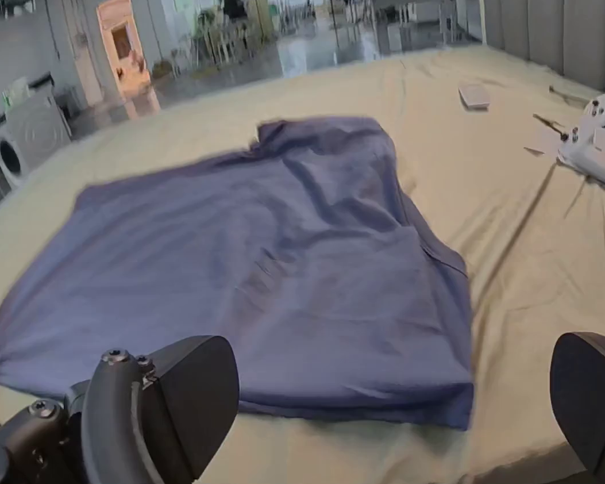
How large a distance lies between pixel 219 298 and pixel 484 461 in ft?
0.852

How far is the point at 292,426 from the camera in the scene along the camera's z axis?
0.207 metres

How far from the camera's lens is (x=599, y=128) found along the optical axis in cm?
33.2

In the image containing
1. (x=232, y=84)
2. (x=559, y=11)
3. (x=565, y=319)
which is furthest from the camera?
(x=232, y=84)

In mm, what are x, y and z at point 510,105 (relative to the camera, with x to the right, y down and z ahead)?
(369, -244, 466)

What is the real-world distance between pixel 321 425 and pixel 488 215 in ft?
0.831

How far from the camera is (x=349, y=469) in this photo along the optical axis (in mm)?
175

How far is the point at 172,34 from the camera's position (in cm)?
591.2

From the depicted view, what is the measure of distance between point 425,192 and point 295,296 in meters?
0.196

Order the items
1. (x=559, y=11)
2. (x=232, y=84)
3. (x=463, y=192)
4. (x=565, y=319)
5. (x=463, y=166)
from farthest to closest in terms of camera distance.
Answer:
1. (x=232, y=84)
2. (x=559, y=11)
3. (x=463, y=166)
4. (x=463, y=192)
5. (x=565, y=319)

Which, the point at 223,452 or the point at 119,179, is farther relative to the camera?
the point at 119,179

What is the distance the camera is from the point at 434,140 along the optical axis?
1.448 feet

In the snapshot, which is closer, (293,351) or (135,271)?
(293,351)

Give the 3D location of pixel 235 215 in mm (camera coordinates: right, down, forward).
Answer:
(-89, -33, 426)

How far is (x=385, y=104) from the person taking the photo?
0.596m

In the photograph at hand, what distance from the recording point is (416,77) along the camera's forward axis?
0.704 m

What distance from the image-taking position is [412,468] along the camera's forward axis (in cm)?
16.3

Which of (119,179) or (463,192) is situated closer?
(463,192)

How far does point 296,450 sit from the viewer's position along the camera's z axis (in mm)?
194

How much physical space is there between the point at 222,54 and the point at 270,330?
627.6cm

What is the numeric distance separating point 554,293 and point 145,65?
813.9 cm

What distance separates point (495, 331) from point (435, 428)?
0.284 feet

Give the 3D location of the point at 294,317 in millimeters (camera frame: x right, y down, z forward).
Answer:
(-8, 59, 257)
